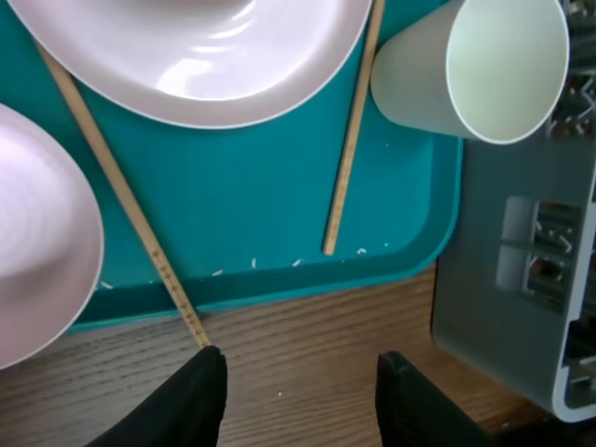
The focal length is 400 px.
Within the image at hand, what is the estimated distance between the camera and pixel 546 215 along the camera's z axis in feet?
0.746

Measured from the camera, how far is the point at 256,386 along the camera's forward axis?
0.277 m

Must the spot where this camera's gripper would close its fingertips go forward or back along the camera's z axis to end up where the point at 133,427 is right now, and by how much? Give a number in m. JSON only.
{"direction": "back", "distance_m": 0.036}

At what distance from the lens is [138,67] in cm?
20.4

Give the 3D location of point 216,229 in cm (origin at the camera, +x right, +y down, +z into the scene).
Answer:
(-4.8, 0.3, 24.2)

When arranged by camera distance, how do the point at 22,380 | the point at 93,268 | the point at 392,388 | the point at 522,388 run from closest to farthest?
the point at 392,388 → the point at 93,268 → the point at 22,380 → the point at 522,388

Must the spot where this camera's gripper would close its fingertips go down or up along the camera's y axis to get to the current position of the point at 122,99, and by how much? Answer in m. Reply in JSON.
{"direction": "up", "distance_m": 0.094}

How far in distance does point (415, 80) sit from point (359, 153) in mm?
66

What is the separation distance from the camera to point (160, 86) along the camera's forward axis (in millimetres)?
209

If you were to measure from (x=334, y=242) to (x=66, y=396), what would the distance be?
0.607 ft

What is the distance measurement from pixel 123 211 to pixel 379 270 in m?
0.165

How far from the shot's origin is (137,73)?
0.669ft

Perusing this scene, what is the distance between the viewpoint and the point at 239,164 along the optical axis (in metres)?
0.239

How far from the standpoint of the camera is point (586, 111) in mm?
203

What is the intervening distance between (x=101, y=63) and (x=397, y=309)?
0.248 meters

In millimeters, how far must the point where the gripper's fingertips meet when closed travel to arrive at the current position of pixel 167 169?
163

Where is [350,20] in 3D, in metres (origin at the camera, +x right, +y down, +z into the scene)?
(0.030, -0.115, 0.228)

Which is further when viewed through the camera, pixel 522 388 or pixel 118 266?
pixel 522 388

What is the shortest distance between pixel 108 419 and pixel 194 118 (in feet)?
0.620

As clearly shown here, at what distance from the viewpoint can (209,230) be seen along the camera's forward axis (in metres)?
0.240

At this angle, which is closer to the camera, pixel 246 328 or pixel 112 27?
pixel 112 27

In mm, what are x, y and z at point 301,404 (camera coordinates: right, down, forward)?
(2, 132, 293)

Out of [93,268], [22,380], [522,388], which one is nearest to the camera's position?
[93,268]

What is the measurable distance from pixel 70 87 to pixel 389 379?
19.6cm

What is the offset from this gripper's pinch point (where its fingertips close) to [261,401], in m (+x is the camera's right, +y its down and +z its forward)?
(-0.026, 0.091, 0.186)

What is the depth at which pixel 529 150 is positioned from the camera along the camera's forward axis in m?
0.233

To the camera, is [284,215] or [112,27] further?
[284,215]
